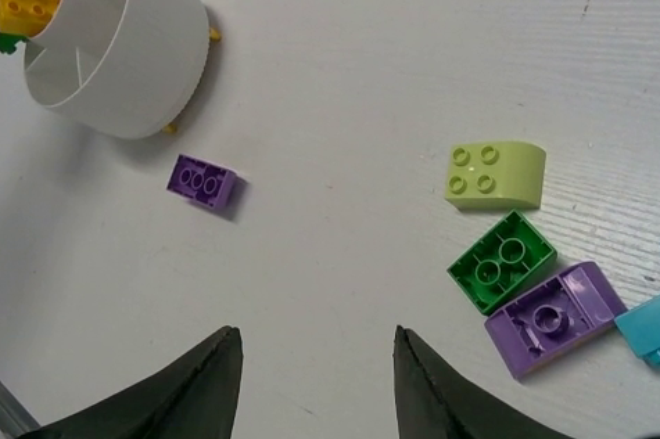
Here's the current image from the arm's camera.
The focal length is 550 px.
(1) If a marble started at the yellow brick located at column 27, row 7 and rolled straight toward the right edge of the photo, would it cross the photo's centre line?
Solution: Yes
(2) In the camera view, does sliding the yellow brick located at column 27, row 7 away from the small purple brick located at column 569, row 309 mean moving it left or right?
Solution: Left
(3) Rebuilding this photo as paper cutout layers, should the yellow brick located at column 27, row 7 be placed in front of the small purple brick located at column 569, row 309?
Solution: No
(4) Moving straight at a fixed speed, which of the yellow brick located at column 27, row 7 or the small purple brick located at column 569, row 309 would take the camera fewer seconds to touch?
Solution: The small purple brick
